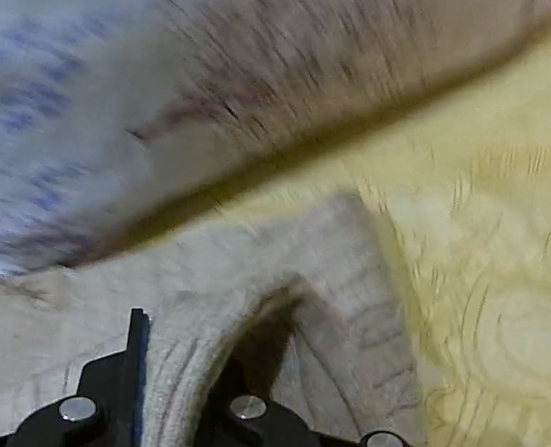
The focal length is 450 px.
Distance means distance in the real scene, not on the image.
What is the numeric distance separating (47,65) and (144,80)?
0.04m

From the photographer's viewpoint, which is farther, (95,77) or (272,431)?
(95,77)

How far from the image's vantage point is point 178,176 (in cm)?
20.3

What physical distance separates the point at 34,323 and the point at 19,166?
0.311ft

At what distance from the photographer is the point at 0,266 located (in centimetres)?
22.8

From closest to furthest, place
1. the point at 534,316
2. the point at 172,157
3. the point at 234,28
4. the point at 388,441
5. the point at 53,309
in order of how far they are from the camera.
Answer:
the point at 388,441 → the point at 534,316 → the point at 234,28 → the point at 172,157 → the point at 53,309

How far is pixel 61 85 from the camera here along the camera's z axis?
16.2 centimetres

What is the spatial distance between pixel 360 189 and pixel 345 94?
43mm

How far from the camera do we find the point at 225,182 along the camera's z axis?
0.762ft

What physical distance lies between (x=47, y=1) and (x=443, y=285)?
187mm

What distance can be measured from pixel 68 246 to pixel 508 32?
262 millimetres

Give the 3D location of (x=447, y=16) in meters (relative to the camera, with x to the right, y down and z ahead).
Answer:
(0.081, -0.088, 0.171)

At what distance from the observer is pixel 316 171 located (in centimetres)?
21.3

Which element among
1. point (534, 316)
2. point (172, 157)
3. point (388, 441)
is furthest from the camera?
point (172, 157)

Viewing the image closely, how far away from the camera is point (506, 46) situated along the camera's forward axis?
0.647 feet

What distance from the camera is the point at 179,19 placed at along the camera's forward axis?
0.15 metres

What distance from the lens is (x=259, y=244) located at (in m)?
0.18

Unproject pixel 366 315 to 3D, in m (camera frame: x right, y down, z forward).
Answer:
(0.031, 0.029, 0.141)

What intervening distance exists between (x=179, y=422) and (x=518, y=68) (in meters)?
0.22

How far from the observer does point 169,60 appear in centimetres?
16.2

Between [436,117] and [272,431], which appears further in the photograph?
[436,117]

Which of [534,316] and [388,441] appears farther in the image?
[534,316]

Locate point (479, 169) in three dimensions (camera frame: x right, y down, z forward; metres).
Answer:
(0.091, -0.022, 0.178)
